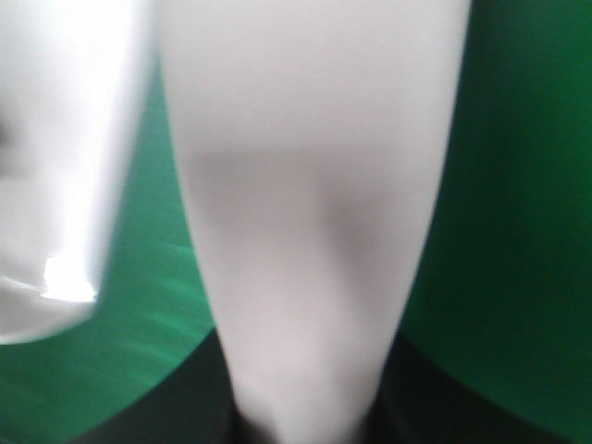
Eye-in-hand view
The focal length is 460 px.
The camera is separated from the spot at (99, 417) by 25.2 cm.
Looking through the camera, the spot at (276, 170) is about 7.0 cm away.
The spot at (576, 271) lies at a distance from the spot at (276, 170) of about 19.0 cm.
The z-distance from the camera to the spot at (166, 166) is 21.6 cm.
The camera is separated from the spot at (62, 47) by 20.7 cm.
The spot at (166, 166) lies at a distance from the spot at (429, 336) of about 15.0 cm.
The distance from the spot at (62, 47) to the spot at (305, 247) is 18.9 cm.
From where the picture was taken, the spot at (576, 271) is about 20.6 cm away.
